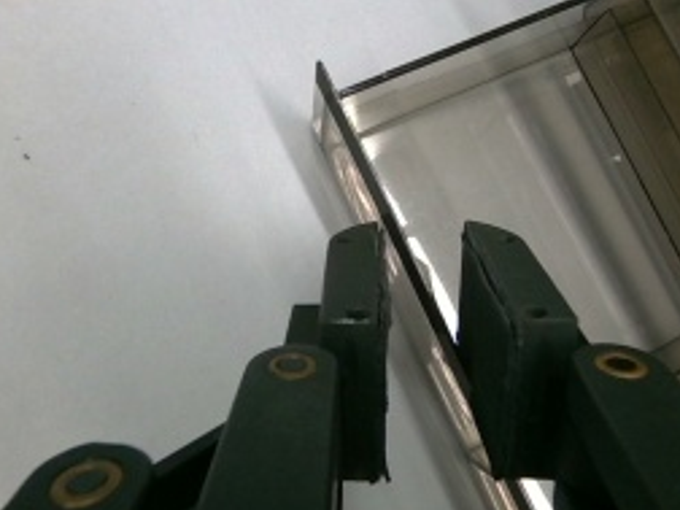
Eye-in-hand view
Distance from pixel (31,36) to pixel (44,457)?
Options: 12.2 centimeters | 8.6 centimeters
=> 8.6 centimeters
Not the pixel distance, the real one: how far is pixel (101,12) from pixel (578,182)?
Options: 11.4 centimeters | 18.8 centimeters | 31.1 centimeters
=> 11.4 centimeters
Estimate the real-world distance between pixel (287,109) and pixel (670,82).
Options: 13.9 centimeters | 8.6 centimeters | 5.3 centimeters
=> 8.6 centimeters
